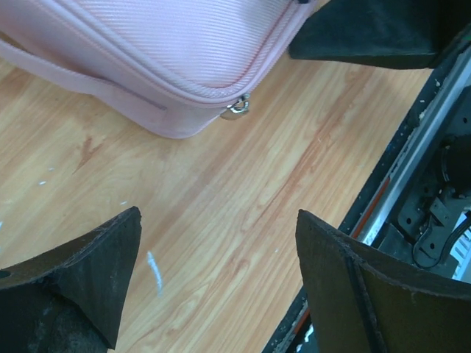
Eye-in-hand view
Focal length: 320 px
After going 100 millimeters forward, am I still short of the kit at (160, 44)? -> nope
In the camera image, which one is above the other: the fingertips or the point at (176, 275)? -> the fingertips
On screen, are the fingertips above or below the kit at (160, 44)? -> below
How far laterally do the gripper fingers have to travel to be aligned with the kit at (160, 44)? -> left: 2.6 centimeters
